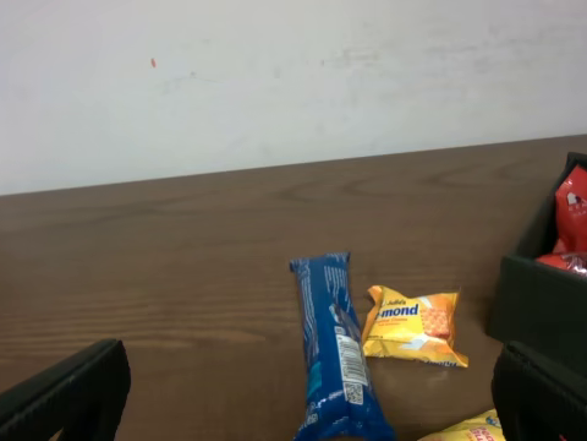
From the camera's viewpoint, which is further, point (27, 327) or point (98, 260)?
point (98, 260)

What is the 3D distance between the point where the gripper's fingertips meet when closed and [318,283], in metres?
0.221

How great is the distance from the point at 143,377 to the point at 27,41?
19.66 inches

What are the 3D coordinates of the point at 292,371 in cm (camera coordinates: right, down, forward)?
(0.0, 11.1, 29.0)

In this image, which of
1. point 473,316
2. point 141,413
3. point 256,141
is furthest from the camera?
point 256,141

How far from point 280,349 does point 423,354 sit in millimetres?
107

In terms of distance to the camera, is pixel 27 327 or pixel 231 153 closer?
pixel 27 327

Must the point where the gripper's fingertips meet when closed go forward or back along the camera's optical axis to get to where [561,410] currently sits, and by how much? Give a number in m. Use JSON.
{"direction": "back", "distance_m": 0.027}

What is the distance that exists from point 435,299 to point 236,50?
0.422m

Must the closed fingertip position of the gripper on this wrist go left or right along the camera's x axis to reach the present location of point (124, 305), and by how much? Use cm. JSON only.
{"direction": "left", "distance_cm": 16.1}

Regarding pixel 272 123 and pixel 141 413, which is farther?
pixel 272 123

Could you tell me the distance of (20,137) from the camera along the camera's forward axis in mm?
620

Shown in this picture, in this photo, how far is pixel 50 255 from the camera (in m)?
0.474

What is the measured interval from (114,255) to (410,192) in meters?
0.358

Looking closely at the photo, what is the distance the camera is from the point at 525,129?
580 mm

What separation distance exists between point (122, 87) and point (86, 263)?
268 mm

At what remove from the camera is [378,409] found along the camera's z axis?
22.7 centimetres

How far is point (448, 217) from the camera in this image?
1.418 feet

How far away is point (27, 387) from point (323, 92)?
0.544 m

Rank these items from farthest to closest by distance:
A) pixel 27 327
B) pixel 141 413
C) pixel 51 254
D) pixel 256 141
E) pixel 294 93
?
pixel 256 141 → pixel 294 93 → pixel 51 254 → pixel 27 327 → pixel 141 413

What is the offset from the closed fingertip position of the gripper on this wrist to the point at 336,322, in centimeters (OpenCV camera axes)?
(2.7, 3.6, 17.6)

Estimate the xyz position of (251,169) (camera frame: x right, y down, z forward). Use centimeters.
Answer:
(-6.4, -7.8, 61.3)

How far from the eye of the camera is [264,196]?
531mm

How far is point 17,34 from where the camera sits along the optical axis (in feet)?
1.774

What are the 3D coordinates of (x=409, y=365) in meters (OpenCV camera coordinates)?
(0.083, 0.104, 0.280)

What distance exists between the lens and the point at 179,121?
1.953 feet

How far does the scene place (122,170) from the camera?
643mm
